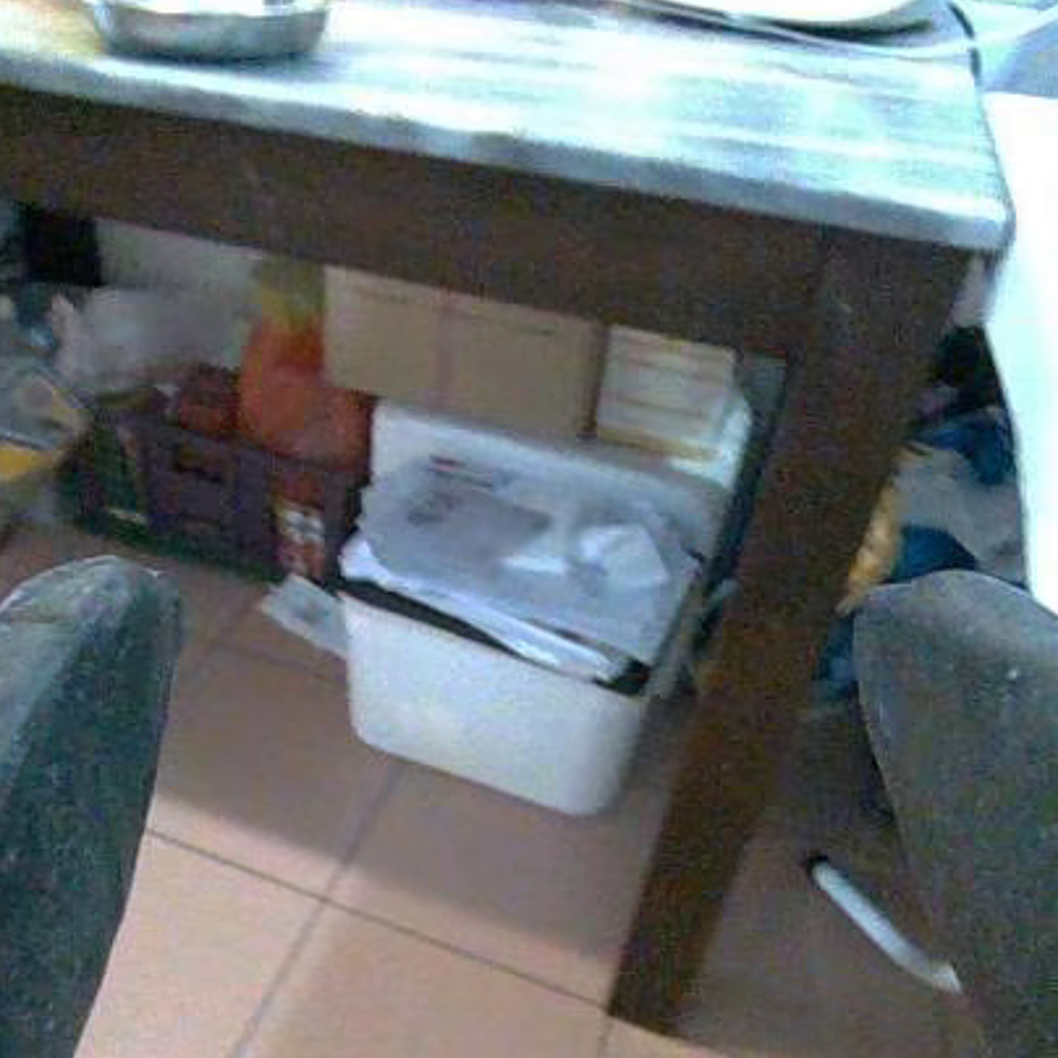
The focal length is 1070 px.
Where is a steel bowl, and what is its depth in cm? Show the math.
Location: (187, 14)
Endpoints: (92, 14), (326, 14)
Span in the image = 326 - 92 = 234 px
Actual span ≈ 12.5 cm
Distance = focal length * actual span / span in the image = 1070 * 12.5 / 234 = 57.2 cm
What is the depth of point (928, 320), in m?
0.483
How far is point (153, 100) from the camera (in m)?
0.556
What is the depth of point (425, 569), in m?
0.928
